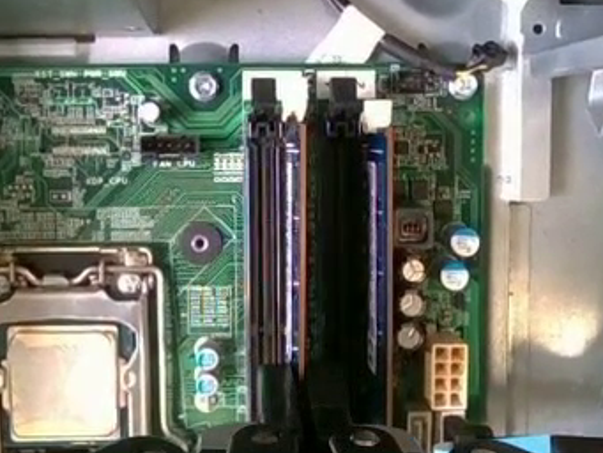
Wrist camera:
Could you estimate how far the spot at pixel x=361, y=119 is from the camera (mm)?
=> Roughly 175 mm
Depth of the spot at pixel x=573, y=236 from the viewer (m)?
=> Roughly 0.227 m
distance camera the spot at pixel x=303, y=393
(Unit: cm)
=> Roughly 14.6 cm
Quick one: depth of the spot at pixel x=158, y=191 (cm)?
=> Roughly 19.3 cm
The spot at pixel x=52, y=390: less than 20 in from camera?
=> Yes
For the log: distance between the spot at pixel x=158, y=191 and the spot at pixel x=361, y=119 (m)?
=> Roughly 0.060 m
